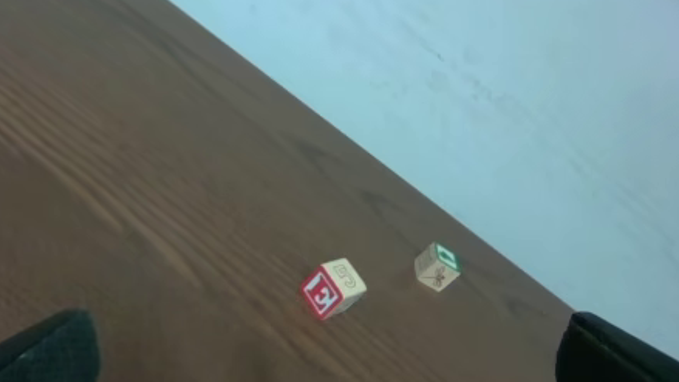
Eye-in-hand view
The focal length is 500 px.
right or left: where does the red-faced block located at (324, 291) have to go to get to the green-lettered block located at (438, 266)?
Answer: Right
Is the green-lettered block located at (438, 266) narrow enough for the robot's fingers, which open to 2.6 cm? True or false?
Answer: False
